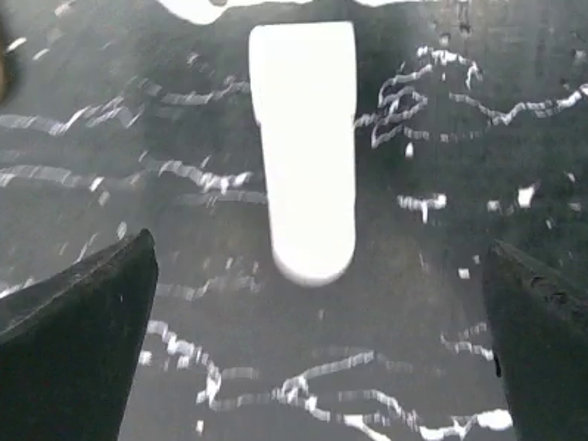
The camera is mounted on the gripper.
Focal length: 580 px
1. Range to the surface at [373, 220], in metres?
The camera is 0.193 metres from the surface at [373, 220].
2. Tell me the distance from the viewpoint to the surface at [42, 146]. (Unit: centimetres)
Looks like 18.4 centimetres.
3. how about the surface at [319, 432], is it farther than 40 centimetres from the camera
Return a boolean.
False
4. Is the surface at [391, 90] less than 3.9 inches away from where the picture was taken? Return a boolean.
False
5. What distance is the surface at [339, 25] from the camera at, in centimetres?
Maybe 16.6 centimetres.
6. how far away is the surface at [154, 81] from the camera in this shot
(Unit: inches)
About 6.9 inches from the camera.
